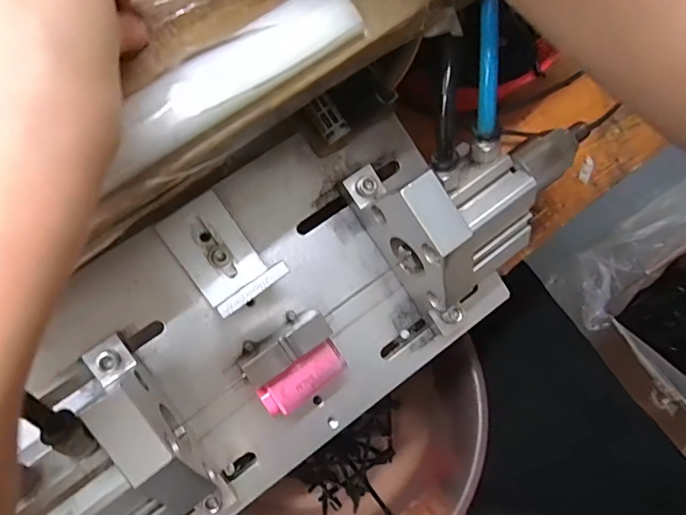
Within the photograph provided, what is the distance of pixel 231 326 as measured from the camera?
26.7 cm

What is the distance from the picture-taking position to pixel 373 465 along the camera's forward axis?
557 millimetres

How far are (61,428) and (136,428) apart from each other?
2.9cm

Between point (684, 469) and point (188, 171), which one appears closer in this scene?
point (188, 171)

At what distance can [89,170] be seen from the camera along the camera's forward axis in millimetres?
119

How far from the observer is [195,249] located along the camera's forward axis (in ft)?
0.848

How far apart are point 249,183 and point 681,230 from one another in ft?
1.983

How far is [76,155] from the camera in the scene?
11.6 cm

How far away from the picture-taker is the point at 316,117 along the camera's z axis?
26.8 cm

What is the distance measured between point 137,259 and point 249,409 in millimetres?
104

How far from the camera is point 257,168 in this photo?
274 millimetres

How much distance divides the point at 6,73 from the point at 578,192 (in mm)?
344

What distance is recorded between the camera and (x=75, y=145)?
4.55 inches

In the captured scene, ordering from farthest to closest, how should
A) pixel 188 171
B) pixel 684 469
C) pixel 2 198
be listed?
1. pixel 684 469
2. pixel 188 171
3. pixel 2 198

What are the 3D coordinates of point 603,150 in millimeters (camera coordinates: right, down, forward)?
(186, -77, 372)

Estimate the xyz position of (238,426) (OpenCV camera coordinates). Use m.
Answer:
(-0.059, 0.095, 0.266)

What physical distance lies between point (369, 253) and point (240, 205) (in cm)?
8.1

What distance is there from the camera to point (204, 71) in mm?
184

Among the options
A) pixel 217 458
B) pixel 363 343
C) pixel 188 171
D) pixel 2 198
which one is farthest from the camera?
pixel 363 343

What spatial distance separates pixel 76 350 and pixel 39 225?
6.47 inches

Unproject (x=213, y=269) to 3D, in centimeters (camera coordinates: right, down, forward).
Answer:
(-7.2, 0.7, 26.0)

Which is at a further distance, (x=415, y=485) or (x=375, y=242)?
(x=415, y=485)

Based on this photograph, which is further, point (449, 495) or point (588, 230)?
point (588, 230)
